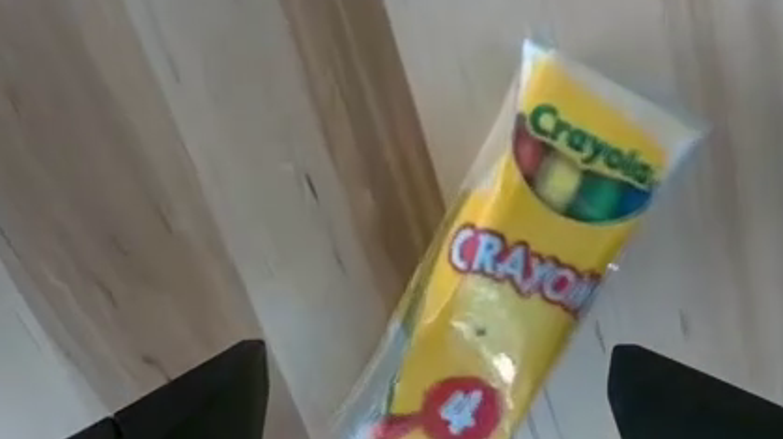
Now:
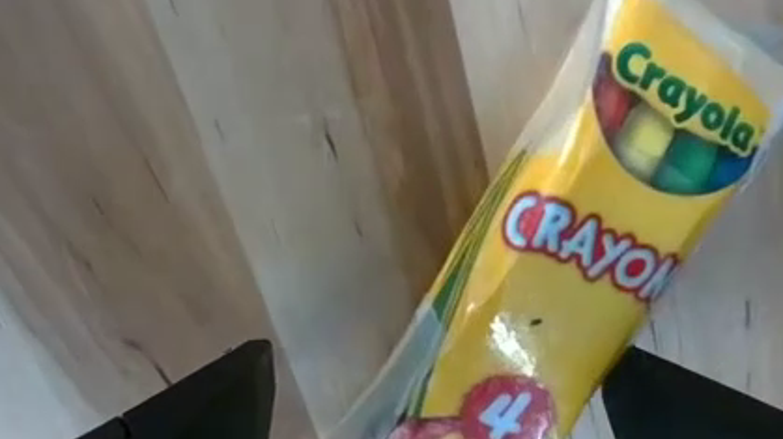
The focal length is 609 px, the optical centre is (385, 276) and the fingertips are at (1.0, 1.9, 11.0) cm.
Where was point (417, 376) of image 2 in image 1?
[386, 380]
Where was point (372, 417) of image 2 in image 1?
[353, 418]
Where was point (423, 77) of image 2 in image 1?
[385, 130]
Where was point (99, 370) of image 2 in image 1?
[121, 384]
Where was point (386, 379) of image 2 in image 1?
[365, 387]
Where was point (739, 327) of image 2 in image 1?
[677, 334]
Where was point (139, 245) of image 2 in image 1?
[153, 280]
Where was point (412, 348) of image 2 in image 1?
[385, 359]
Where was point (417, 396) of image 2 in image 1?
[387, 397]
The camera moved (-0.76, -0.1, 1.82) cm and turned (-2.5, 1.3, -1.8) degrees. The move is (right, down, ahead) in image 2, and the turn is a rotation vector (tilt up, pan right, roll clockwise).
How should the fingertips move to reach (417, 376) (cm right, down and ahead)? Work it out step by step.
In image 1: (386, 380)
Lens distortion: small
With the camera's turn undone = (386, 380) rotated by (2.5, -1.3, 1.8) degrees = (369, 353)
Disparity in x = 369 - 417 = -48 px
Pixels from centre = 369 - 385 = -16 px
Depth = (focal length × move right - pixels from centre × move ahead) / disparity = (609 × (-0.76) - (-16) × 1.82) / (-48) = (-462.84 - (-29.12)) / (-48) = -433.72 / (-48) = 9.0 cm
Right of the camera = (x - centre x) × depth / focal length = (417 - 385) × 9.0 / 609 = 0.5 cm
Down from the camera = (y - centre y) × depth / focal length = (376 - 276) × 9.0 / 609 = 1.5 cm
Offset = (right, down, depth) - fingertips = (0.5, 1.5, 9.0) - (1.0, 1.9, 11.0) = (-0.5, -0.4, -2.0) cm
If I closed now, would that point be between the fingertips? maybe
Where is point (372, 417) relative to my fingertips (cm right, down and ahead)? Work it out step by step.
In image 1: (353, 418)
Lens distortion: small
With the camera's turn undone = (353, 418) rotated by (2.5, -1.3, 1.8) degrees = (335, 389)
Disparity in x = 335 - 372 = -37 px
Pixels from centre = 335 - 385 = -50 px
Depth = (focal length × move right - pixels from centre × move ahead) / disparity = (609 × (-0.76) - (-50) × 1.82) / (-37) = (-462.84 - (-91)) / (-37) = -371.84 / (-37) = 10.0 cm
Right of the camera = (x - centre x) × depth / focal length = (372 - 385) × 10.0 / 609 = -0.2 cm
Down from the camera = (y - centre y) × depth / focal length = (417 - 276) × 10.0 / 609 = 2.3 cm
Offset = (right, down, depth) - fingertips = (-0.2, 2.3, 10.0) - (1.0, 1.9, 11.0) = (-1.2, 0.4, -1.0) cm
If I closed now, would that point be between the fingertips? yes
